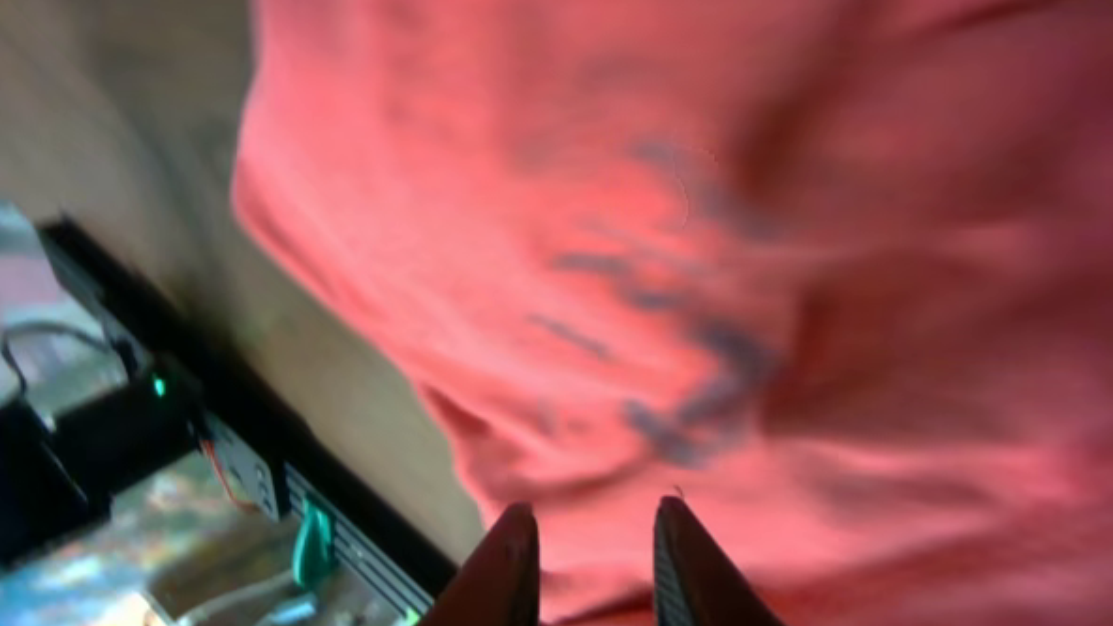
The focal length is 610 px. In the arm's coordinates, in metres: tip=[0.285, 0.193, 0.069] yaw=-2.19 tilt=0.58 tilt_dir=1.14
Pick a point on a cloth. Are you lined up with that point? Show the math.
Cloth: pixel (830, 217)
Where the gripper would land: (762, 334)
Gap right in the picture ≈ 0.011 m
Gap up in the picture ≈ 0.033 m
Picture right, in the arm's axes = (cos(yaw), sin(yaw)) = (cos(-2.19), sin(-2.19)) = (-0.580, -0.814)
Picture up, in the arm's axes = (-sin(yaw), cos(yaw)) = (0.814, -0.580)
Move = gap right × picture right + gap up × picture up = 0.011 × (-0.580, -0.814) + 0.033 × (0.814, -0.580) = (0.020, -0.028) m
Goal = tip + move = (0.285, 0.193) + (0.020, -0.028) = (0.305, 0.165) m
Distance to move = √(0.020² + (-0.028)²) = 0.034 m
Lined up (within 0.02 m)? 0.034 ≥ 0.02, so no
